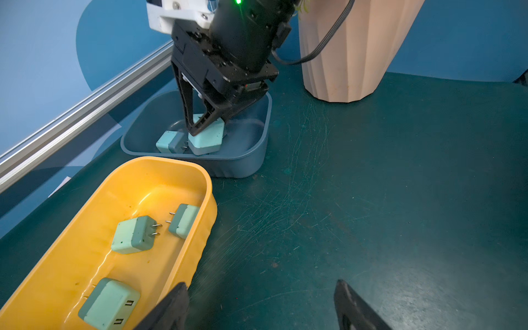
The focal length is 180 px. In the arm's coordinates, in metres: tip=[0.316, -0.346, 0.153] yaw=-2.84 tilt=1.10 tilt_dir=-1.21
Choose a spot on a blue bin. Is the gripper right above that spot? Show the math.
Blue bin: pixel (236, 165)
Where the gripper would land: (277, 300)
Gap right in the picture ≈ -0.047 m
Gap up in the picture ≈ 0.152 m
Picture right, in the arm's axes = (cos(yaw), sin(yaw)) = (cos(-2.84), sin(-2.84)) = (-0.955, -0.297)
Picture up, in the arm's axes = (-sin(yaw), cos(yaw)) = (0.297, -0.955)
Move = gap right × picture right + gap up × picture up = -0.047 × (-0.955, -0.297) + 0.152 × (0.297, -0.955) = (0.090, -0.131) m
New position = tip + move = (0.316, -0.346) + (0.090, -0.131) = (0.406, -0.477) m
Length of the move = √(0.090² + (-0.131)²) = 0.159 m
Lined up (within 0.02 m)? 0.159 ≥ 0.02, so no
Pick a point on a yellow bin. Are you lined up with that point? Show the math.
Yellow bin: pixel (200, 245)
Where the gripper would land: (277, 300)
Gap right in the picture ≈ -0.087 m
Gap up in the picture ≈ 0.050 m
Picture right, in the arm's axes = (cos(yaw), sin(yaw)) = (cos(-2.84), sin(-2.84)) = (-0.955, -0.297)
Picture up, in the arm's axes = (-sin(yaw), cos(yaw)) = (0.297, -0.955)
Move = gap right × picture right + gap up × picture up = -0.087 × (-0.955, -0.297) + 0.050 × (0.297, -0.955) = (0.098, -0.022) m
New position = tip + move = (0.316, -0.346) + (0.098, -0.022) = (0.414, -0.368) m
Length of the move = √(0.098² + (-0.022)²) = 0.100 m
Lined up (within 0.02 m)? 0.100 ≥ 0.02, so no
